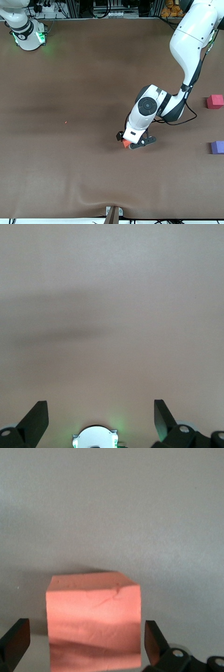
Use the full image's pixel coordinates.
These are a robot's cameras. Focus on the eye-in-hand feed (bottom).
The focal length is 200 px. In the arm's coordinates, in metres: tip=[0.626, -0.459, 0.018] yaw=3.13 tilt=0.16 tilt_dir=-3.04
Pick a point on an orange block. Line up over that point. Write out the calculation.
Orange block: pixel (94, 623)
Going straight down, the gripper lands at: (87, 631)
Gap right in the image ≈ 0.002 m
Gap up in the image ≈ 0.021 m
Image right, in the arm's axes = (cos(yaw), sin(yaw)) = (cos(3.13), sin(3.13)) = (-1.000, 0.012)
Image up, in the arm's axes = (-sin(yaw), cos(yaw)) = (-0.012, -1.000)
Move = gap right * image right + gap up * image up = 0.002 * (-1.000, 0.012) + 0.021 * (-0.012, -1.000) = (-0.002, -0.021) m
Goal = tip + move = (0.626, -0.459) + (-0.002, -0.021) = (0.624, -0.480) m
Length of the move = sqrt((-0.002)^2 + (-0.021)^2) = 0.021 m
Already lined up (within 0.02 m)? 0.021 >= 0.02, so no
